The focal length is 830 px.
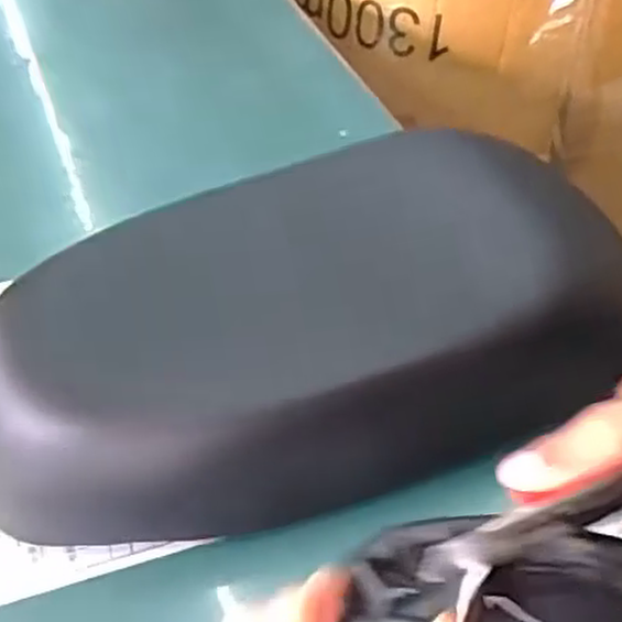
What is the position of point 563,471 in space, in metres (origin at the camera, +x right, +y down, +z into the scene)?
(0.085, 0.055, 0.283)

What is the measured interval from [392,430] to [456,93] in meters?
0.541

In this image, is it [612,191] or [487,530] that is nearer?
[487,530]

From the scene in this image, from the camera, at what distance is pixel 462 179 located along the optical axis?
460mm

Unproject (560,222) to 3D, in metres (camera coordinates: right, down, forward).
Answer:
(0.137, -0.048, 0.457)

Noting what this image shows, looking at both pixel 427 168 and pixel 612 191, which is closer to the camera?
pixel 427 168

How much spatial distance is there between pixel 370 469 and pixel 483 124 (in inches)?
22.24

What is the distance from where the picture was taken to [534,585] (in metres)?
0.304

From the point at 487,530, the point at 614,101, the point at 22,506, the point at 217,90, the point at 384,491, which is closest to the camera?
the point at 487,530

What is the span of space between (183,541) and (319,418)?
9.2cm

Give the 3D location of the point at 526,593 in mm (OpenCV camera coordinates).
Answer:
(78, 102, 301)

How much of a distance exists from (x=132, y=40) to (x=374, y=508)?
1.591ft

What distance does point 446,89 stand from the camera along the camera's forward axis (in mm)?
850

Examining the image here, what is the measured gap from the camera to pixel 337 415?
381 millimetres

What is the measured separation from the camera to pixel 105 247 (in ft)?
1.437

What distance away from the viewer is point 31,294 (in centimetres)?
42.0

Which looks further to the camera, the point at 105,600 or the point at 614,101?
the point at 614,101

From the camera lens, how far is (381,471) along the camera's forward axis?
16.20 inches

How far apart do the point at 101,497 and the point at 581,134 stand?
702 millimetres

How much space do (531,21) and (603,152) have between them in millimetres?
179

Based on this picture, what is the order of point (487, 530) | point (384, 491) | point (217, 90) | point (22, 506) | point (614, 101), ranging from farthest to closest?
point (614, 101)
point (217, 90)
point (384, 491)
point (22, 506)
point (487, 530)

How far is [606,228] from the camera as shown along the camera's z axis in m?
0.453

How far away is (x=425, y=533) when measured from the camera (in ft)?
1.023
